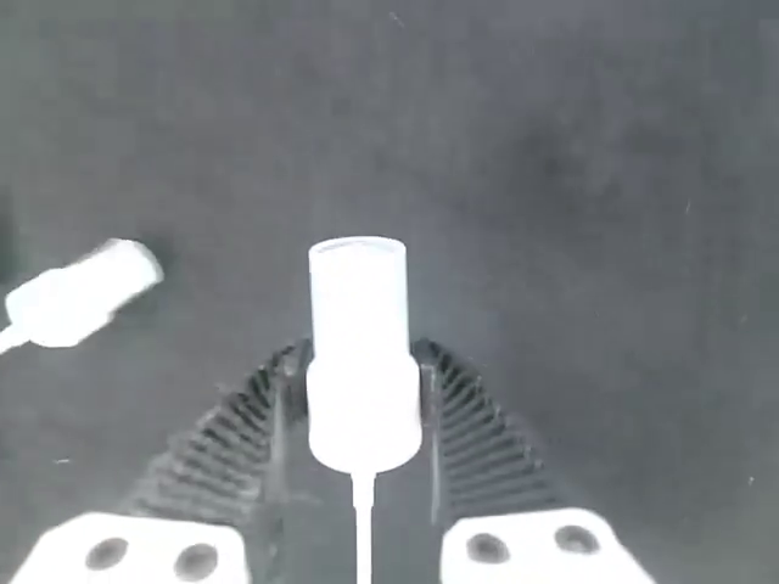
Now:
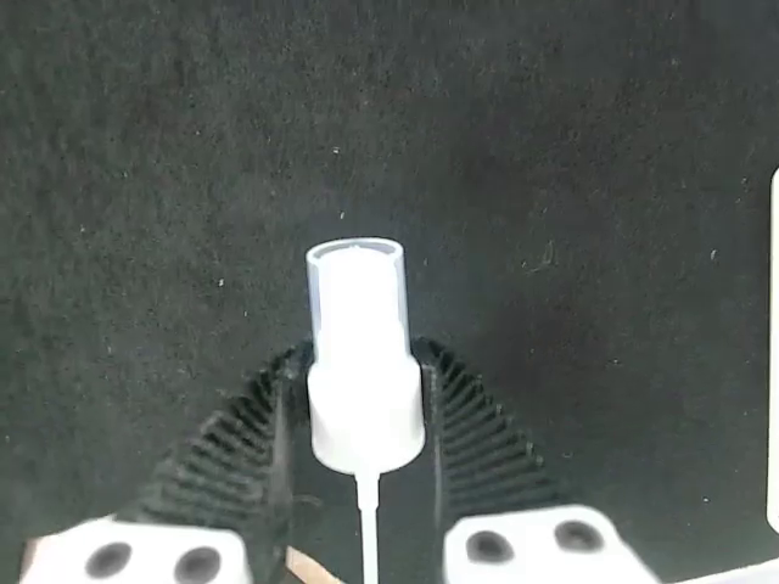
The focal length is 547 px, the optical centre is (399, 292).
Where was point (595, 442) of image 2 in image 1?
out of view
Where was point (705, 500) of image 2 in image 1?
out of view
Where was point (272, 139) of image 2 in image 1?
hidden
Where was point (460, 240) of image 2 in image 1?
[541, 433]
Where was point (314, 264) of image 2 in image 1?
moved
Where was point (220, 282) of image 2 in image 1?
hidden
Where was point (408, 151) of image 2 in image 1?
[508, 356]
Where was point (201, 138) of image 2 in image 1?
hidden
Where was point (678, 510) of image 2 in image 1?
out of view
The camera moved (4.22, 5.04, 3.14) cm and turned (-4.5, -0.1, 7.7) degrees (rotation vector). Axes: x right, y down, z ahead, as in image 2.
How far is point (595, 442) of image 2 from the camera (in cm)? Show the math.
Same point in image 1: out of view, so can't triangulate
Depth ~ 22.0 cm
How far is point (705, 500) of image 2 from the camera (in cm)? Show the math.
Same point in image 1: out of view, so can't triangulate
Depth ~ 23.1 cm
